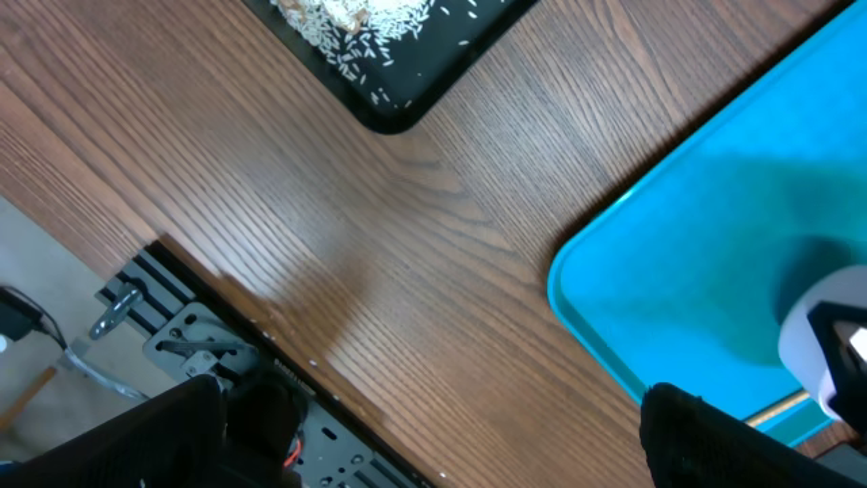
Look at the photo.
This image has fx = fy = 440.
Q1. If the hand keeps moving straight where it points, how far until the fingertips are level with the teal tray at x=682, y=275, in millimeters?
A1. 244 millimeters

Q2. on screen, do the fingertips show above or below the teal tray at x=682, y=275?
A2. below

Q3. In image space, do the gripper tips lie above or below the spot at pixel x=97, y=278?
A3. below

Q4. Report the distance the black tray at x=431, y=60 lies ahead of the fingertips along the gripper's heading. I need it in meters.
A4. 0.256 meters

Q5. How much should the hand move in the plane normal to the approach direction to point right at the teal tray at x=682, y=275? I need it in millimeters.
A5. right: 203 millimeters, down: 109 millimeters

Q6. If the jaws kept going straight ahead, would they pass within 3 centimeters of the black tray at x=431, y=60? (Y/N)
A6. N

